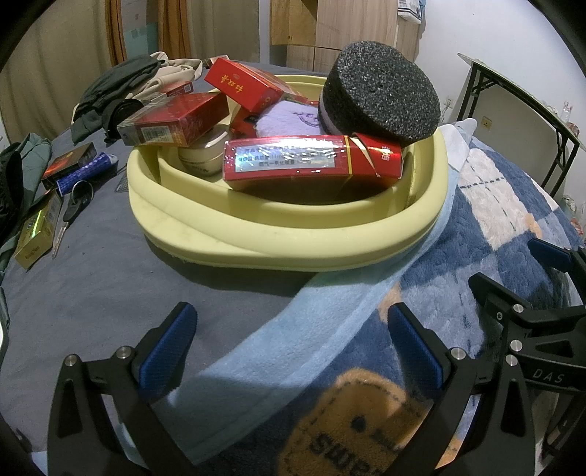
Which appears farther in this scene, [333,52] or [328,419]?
[333,52]

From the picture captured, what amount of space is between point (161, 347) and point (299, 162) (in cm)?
9.5

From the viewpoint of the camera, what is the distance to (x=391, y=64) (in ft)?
0.27

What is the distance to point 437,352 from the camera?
63 mm

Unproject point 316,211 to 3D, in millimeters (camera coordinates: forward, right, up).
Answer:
(99, 12, 12)

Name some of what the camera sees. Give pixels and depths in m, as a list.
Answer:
- cream jar (201,161): 0.134 m
- light blue towel (293,330): 0.092 m

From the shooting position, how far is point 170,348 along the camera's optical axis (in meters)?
0.07

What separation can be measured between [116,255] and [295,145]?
134 millimetres

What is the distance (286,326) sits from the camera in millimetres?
92

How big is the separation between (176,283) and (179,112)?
4.02 inches

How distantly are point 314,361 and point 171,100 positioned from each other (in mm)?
185

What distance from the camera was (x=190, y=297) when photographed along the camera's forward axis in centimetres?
10.9

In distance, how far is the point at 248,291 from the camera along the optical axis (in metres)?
0.11

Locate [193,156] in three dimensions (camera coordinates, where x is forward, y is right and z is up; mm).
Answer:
(130, -63, 53)

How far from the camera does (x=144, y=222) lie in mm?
97

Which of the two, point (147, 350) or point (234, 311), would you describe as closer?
point (147, 350)

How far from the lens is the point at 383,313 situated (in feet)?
0.35

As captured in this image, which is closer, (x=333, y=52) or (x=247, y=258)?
(x=247, y=258)
